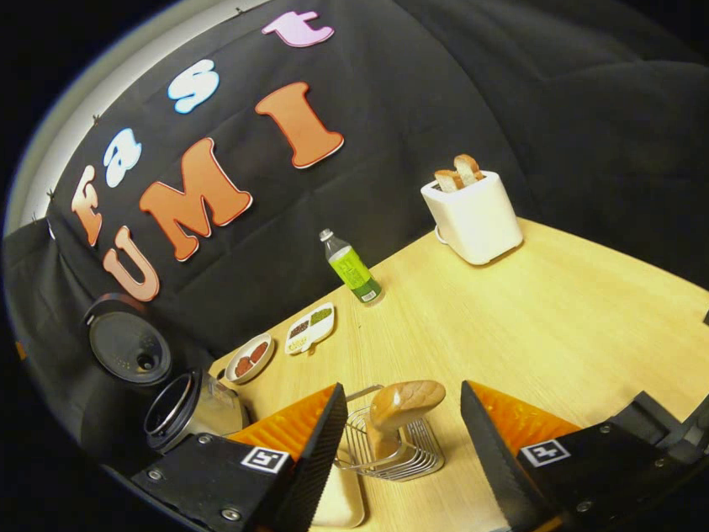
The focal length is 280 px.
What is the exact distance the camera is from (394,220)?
0.800 m

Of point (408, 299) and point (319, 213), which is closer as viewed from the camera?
point (408, 299)

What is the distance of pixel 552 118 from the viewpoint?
0.478 metres

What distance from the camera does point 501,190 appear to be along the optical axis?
0.387 metres

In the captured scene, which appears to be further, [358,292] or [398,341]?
[358,292]

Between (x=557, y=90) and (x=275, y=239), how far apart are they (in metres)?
0.955

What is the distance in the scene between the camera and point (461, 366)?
0.974 feet

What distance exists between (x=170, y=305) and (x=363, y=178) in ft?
2.954

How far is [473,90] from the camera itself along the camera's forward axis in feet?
2.048

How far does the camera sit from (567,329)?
0.231 metres

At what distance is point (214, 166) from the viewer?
70.0 centimetres

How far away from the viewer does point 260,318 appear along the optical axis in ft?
2.984

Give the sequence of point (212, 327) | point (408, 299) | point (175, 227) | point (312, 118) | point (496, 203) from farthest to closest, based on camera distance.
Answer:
point (212, 327) > point (175, 227) > point (312, 118) > point (408, 299) > point (496, 203)

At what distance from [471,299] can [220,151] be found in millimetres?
813

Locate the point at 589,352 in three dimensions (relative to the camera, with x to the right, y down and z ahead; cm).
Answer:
(23.9, 10.4, 18.6)

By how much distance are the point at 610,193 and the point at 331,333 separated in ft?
2.795

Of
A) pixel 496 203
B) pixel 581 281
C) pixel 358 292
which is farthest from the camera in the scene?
pixel 358 292

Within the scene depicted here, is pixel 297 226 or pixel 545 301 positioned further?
pixel 297 226

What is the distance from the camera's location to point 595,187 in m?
0.496

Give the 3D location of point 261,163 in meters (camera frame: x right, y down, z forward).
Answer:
(-0.285, -0.339, 0.716)

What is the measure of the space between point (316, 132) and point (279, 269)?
489mm

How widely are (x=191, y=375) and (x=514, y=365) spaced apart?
1.739 feet

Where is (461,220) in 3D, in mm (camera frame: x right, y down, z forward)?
(177, -87, 420)
